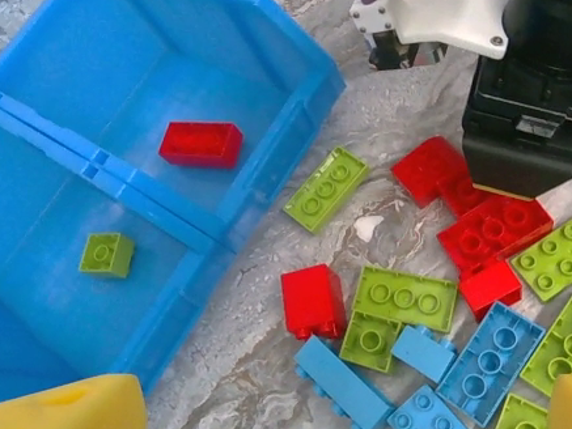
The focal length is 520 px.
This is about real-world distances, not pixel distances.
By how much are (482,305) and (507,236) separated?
5.0 cm

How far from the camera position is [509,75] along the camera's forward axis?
23.0 cm

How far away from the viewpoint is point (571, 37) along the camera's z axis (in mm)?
205

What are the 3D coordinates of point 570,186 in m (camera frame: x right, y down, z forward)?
(0.185, -0.018, 0.317)

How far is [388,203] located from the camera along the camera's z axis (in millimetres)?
365

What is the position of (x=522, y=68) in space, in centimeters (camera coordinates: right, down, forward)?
(11.1, -6.9, 23.0)

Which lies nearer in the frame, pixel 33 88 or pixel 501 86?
pixel 501 86

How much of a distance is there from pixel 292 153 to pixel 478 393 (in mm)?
201

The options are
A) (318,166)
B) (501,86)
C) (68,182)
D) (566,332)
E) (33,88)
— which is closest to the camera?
(501,86)

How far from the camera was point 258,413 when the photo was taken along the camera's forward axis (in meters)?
0.343

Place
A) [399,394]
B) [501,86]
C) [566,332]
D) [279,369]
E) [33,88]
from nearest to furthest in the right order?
[501,86] → [566,332] → [399,394] → [279,369] → [33,88]

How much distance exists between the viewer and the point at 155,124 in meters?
0.488

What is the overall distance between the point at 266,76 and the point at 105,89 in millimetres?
161

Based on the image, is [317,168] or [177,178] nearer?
[317,168]

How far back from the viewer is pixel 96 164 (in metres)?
0.332

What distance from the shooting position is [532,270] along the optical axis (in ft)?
0.976

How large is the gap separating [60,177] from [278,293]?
0.829 ft

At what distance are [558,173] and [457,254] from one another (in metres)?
0.081

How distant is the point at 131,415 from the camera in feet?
0.303

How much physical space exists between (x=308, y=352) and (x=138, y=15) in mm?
348

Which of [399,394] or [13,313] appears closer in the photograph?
[399,394]

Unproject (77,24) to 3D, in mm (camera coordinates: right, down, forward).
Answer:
(-176, -162, 452)

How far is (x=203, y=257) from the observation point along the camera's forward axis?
1.122 ft
